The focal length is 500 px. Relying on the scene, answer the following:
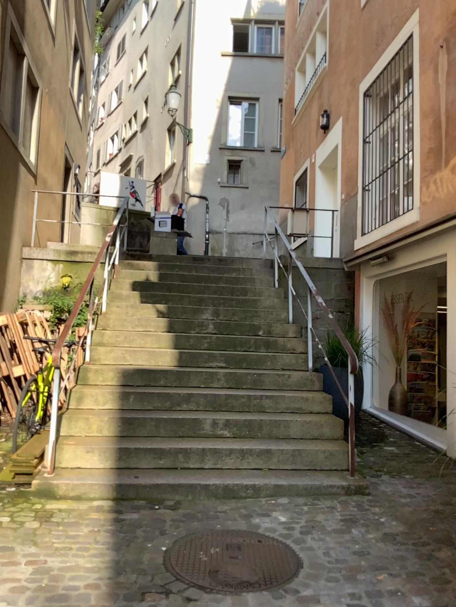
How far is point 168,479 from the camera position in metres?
3.62

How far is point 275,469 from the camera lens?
153 inches

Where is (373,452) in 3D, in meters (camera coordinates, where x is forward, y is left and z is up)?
(4.63, -1.32, -1.39)

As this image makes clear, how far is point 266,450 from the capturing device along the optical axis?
4031mm

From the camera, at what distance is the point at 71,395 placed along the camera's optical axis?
452cm

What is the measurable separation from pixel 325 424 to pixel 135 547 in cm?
212

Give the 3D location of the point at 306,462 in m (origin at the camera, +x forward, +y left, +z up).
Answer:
(3.93, -0.60, -1.25)

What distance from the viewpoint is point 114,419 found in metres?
4.21

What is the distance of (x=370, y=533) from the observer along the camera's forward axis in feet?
9.79

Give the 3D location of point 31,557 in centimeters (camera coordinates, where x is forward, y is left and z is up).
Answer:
(260, 102, -132)

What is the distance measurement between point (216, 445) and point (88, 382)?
1.50 meters

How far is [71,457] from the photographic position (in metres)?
3.77

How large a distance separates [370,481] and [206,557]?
1.71 metres

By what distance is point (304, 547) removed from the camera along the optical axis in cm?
282

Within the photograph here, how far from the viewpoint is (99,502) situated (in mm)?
3301
